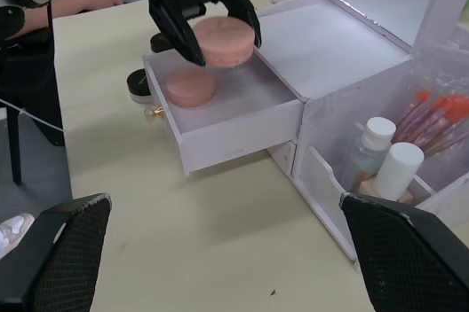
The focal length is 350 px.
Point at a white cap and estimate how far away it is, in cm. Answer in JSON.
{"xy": [404, 159], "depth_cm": 25.5}
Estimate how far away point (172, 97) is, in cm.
37.3
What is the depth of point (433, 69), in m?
0.310
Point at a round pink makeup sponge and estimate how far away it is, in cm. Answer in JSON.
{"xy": [225, 37], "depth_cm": 29.4}
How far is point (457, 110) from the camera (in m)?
0.309
